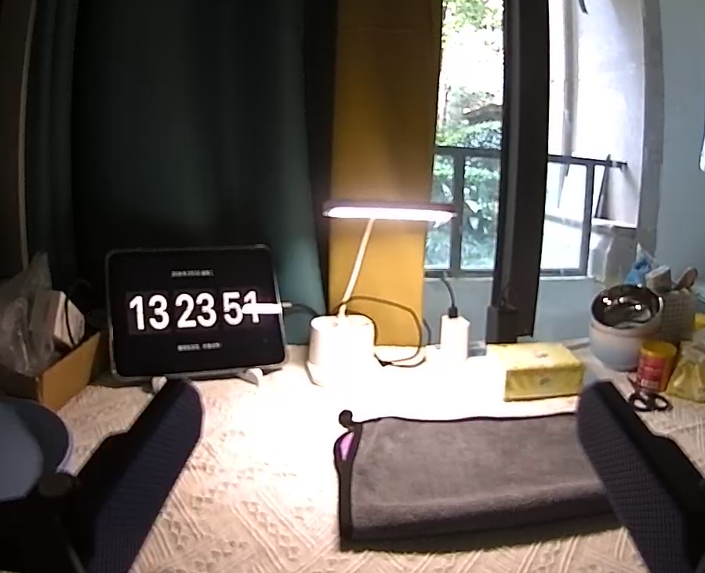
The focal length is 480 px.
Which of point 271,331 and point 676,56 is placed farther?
point 676,56

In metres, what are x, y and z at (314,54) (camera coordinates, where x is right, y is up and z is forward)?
(-0.056, 0.316, 0.601)

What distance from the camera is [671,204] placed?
2189 mm

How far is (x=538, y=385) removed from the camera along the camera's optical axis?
1.973ft

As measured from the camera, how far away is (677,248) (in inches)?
88.51

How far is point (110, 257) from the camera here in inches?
24.07

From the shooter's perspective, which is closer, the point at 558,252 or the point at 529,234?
the point at 529,234

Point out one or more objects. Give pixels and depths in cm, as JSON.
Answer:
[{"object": "dark grey towel", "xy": [467, 473], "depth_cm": 44.0}, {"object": "white textured tablecloth", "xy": [271, 563], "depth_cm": 32.9}]

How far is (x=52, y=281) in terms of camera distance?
2.091 feet

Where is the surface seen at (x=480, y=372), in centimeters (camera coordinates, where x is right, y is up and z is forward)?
(18.9, -13.1, 69.3)

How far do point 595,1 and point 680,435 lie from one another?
263.8 centimetres

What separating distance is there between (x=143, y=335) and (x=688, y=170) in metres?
2.705

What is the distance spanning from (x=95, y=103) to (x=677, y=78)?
2.711m

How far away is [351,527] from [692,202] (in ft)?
8.848

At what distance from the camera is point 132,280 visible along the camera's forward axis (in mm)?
617

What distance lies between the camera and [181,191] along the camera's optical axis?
0.665m

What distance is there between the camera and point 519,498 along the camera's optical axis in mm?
372

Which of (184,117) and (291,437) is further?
(184,117)
